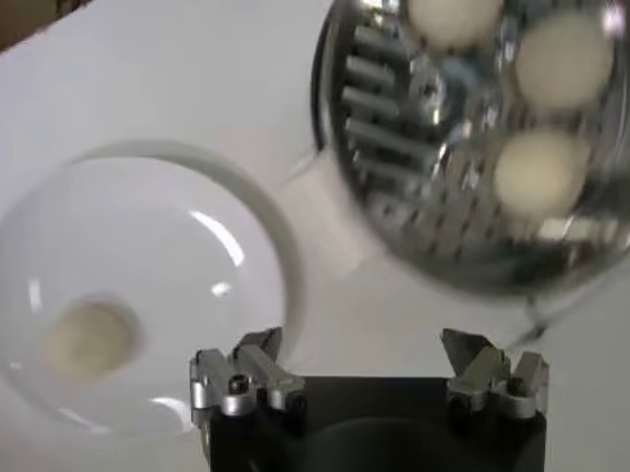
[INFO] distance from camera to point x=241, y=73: 18.2 inches
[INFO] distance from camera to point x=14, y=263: 18.2 inches
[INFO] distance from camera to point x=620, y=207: 12.4 inches
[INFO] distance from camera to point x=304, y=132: 18.8 inches
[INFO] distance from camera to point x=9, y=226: 17.9 inches
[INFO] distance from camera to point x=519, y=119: 13.8 inches
